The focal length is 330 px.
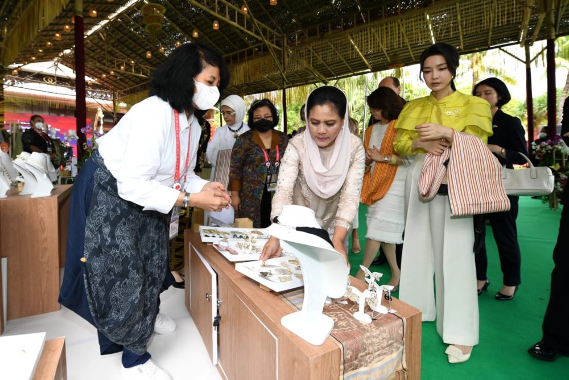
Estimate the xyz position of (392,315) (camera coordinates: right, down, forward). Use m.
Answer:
(0.28, 0.32, 0.85)

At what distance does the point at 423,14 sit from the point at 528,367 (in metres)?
5.00

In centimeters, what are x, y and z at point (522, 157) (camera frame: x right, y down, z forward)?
(134, -18, 188)

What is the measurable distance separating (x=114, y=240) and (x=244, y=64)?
7.53m

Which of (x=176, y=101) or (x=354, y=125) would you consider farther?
(x=354, y=125)

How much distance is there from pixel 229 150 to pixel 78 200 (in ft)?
4.28

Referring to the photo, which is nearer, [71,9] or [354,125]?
[354,125]

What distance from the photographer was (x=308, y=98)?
4.27 feet

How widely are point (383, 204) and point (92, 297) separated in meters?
1.62

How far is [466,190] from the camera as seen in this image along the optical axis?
1.36 meters

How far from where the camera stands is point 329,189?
1.41 meters

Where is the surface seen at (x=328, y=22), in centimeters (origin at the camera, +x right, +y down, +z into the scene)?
(83, -315, 629)

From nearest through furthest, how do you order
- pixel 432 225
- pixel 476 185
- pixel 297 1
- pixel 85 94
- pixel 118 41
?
pixel 476 185, pixel 432 225, pixel 85 94, pixel 297 1, pixel 118 41

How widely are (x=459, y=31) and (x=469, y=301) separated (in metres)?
4.91

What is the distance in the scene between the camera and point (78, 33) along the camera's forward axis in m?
4.80

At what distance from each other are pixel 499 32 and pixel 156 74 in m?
5.76

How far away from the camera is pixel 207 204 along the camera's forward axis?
1133mm

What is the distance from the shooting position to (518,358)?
154cm

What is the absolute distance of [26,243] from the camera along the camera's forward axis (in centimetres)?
200

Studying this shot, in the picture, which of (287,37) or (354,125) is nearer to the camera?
(354,125)

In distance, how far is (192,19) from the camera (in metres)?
7.53

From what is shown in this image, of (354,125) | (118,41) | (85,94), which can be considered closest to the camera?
(354,125)

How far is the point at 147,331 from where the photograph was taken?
4.46ft
